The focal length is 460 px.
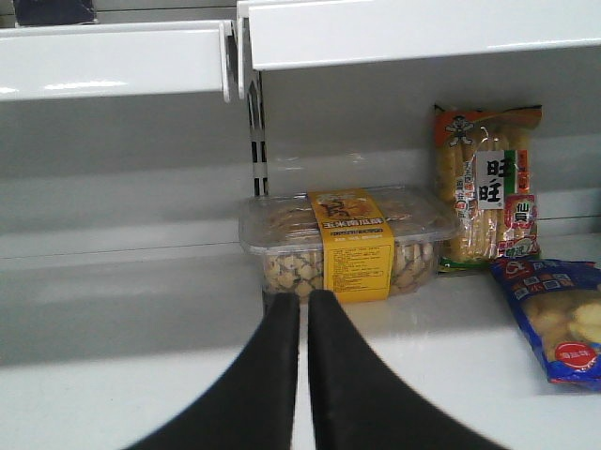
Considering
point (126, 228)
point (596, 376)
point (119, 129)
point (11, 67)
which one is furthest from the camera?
point (126, 228)

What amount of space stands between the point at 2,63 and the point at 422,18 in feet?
0.615

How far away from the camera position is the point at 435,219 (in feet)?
1.669

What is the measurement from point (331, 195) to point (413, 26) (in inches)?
14.72

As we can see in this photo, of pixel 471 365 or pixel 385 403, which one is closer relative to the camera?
pixel 385 403

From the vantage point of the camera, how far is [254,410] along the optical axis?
2.63 inches

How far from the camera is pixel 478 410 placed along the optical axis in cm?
36.5

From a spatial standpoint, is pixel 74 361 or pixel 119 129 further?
pixel 119 129

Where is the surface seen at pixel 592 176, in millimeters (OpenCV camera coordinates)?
(395, -44, 632)

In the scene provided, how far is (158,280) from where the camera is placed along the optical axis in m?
0.581

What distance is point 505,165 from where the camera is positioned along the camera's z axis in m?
0.551

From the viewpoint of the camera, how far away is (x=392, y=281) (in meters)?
0.496

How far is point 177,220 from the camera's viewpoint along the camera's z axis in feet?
2.002

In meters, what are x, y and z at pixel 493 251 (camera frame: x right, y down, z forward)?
(0.231, 0.051, 0.557)

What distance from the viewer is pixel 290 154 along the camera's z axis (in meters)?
0.590

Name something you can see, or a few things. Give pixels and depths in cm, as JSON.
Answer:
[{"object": "blue snack bag", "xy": [559, 314], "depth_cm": 42.9}, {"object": "rice-cracker pack", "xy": [486, 187], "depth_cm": 55.3}]

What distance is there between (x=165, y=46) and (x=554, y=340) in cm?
38.3

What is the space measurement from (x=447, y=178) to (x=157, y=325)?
1.229 feet
